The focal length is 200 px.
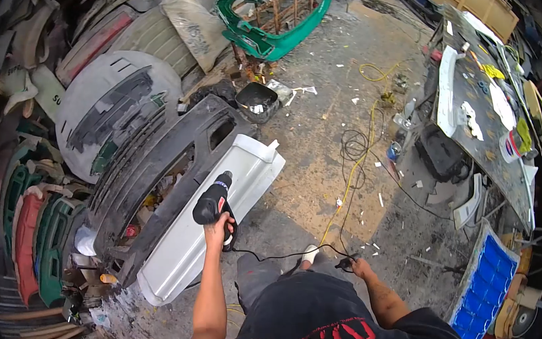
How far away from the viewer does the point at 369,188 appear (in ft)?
4.883

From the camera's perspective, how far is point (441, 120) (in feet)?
2.250

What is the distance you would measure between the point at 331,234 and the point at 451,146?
143.6 centimetres

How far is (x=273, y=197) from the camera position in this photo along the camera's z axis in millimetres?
1533

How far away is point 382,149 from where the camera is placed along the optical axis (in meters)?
1.559

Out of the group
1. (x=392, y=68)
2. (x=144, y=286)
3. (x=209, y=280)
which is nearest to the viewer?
(x=209, y=280)

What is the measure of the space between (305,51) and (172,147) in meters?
1.754

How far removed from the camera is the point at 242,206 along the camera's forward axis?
3.049 ft

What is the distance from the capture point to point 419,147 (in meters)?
1.451

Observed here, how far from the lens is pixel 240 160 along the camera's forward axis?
3.012ft

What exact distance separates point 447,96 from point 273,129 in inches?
52.74

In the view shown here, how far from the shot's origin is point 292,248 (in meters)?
1.411

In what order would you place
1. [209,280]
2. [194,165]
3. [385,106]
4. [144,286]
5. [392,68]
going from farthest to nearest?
[392,68] → [385,106] → [194,165] → [144,286] → [209,280]

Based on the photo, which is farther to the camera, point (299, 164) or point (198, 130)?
point (299, 164)

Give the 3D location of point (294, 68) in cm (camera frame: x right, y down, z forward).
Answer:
(24.6, -103.8, 191.5)

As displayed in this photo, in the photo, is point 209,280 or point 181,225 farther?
point 181,225

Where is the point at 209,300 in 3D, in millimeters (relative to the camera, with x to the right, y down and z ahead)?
(-146, 314, 399)

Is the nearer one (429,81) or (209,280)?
(209,280)

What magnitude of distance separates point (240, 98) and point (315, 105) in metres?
0.667

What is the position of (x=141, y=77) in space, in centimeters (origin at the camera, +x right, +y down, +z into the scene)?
(-121.7, -86.9, 149.9)

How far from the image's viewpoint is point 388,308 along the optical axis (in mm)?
338

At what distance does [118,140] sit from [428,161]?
2.892 meters

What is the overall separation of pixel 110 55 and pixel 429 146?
3.049 m
